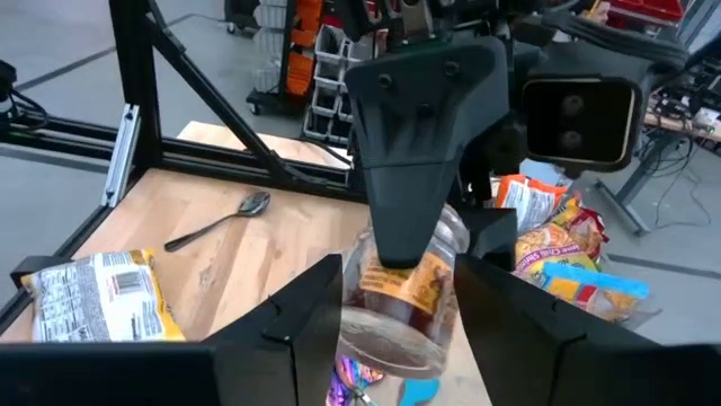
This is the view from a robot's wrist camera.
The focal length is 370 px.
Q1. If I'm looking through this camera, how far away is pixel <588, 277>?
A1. Approximately 40.1cm

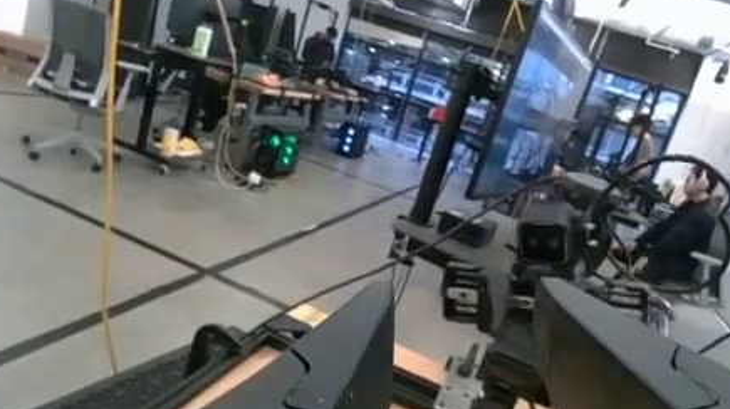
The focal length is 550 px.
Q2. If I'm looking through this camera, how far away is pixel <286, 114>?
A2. Approximately 520.5cm

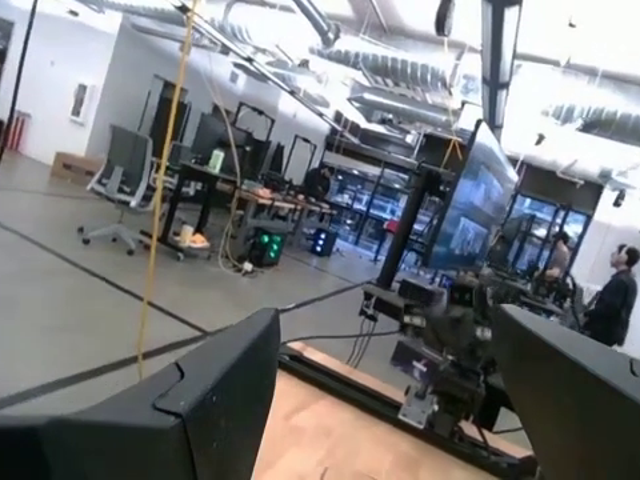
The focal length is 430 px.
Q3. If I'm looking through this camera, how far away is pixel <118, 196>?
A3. Approximately 379.8cm

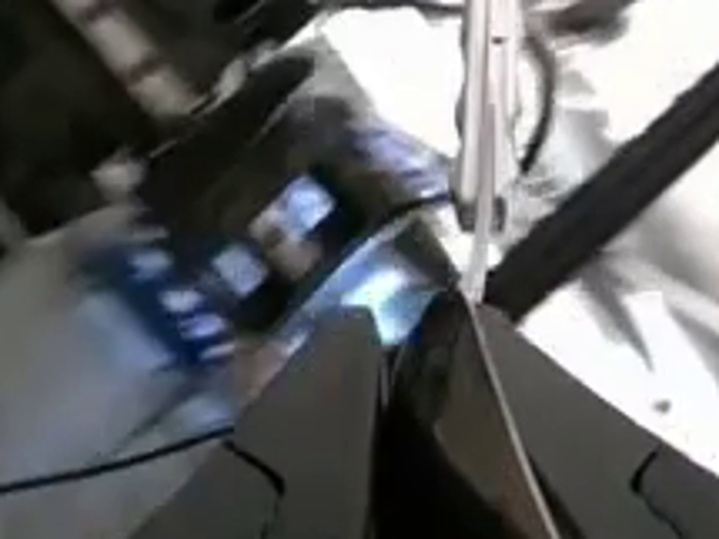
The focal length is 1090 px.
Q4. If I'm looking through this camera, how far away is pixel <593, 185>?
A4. Approximately 71.8cm

